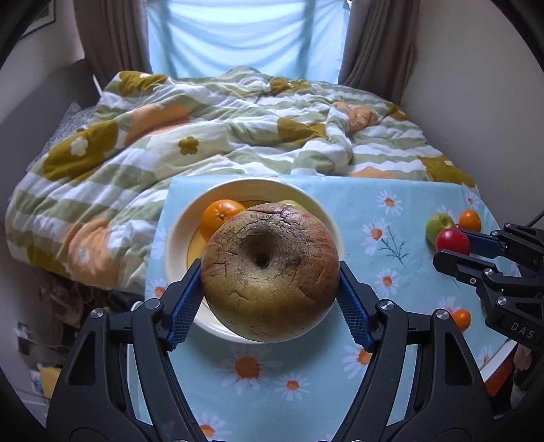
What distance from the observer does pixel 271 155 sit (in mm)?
641

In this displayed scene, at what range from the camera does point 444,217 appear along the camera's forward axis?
244 millimetres

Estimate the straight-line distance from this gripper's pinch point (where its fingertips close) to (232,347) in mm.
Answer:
130

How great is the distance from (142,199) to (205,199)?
1.244 ft

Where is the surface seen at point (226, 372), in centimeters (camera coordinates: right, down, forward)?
(-4.6, 17.1, 16.5)

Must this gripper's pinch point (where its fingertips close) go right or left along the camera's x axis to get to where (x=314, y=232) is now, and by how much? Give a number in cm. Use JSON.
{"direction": "right", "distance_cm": 2.0}

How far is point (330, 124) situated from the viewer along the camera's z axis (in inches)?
26.69

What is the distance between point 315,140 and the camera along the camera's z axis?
1.952 ft

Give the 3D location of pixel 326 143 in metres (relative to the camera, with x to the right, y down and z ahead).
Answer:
(0.164, -0.188, 0.578)

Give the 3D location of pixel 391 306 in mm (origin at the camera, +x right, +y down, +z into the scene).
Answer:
(50, 41, 69)

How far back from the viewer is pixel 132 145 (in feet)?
1.885

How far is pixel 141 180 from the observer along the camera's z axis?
21.19 inches

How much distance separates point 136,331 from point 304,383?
0.196m

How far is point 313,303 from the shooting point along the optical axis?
7.7 centimetres

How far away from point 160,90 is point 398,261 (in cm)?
91.9

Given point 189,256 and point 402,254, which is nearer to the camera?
point 189,256

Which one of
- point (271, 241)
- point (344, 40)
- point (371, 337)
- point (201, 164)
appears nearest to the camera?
point (371, 337)

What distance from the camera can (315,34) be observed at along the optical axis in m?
1.005

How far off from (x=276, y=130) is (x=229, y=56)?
0.906 m

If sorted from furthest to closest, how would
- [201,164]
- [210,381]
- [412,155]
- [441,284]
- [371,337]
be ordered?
[412,155] > [201,164] > [441,284] > [210,381] > [371,337]

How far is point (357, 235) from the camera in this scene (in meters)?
0.274

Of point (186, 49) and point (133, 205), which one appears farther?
point (186, 49)

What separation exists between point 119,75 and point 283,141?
2.814 ft

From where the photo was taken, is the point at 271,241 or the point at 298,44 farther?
the point at 298,44

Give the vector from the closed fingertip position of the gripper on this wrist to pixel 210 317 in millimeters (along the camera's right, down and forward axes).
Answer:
(-60, 75, 54)

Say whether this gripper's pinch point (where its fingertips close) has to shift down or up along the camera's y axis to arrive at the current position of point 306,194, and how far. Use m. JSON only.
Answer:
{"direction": "up", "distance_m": 0.051}

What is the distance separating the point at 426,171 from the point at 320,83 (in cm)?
79.5
